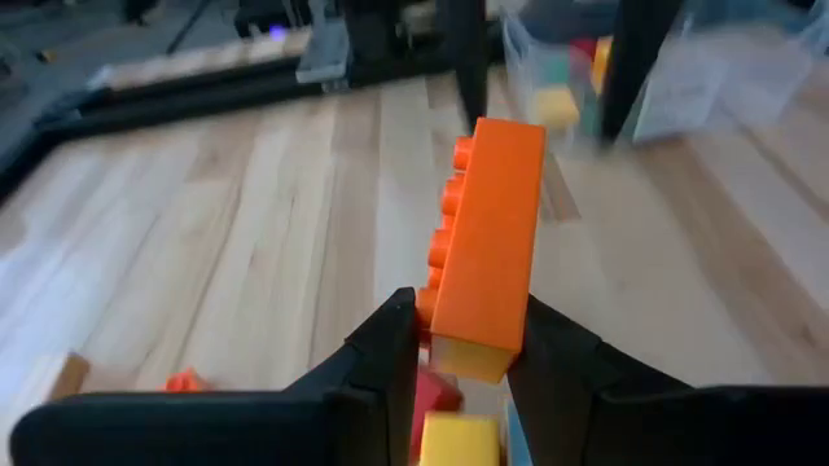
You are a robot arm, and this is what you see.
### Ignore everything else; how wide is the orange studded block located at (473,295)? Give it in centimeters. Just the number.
2.4

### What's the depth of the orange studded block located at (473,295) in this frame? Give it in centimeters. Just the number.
9.1

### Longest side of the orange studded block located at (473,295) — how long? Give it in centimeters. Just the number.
6.8

